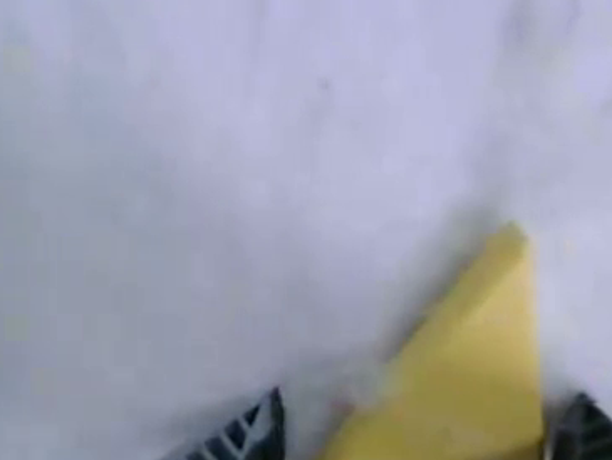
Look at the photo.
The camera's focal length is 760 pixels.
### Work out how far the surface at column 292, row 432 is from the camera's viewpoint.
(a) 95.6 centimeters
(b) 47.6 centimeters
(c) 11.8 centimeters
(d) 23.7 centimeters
c

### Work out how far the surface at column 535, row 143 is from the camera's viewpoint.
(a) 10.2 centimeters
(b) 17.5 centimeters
a

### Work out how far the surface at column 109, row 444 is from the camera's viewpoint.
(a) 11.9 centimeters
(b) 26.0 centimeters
a

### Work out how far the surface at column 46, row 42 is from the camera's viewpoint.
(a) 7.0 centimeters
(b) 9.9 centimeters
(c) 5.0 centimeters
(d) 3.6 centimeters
b

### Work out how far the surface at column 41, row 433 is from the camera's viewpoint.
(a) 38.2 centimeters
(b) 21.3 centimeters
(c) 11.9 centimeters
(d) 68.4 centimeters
c

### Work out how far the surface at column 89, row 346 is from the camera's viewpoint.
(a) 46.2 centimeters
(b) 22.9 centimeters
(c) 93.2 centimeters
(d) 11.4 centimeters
d

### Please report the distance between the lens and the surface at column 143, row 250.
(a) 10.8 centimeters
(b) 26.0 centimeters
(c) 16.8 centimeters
a

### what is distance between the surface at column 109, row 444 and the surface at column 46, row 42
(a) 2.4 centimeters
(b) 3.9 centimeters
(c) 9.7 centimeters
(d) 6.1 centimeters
d

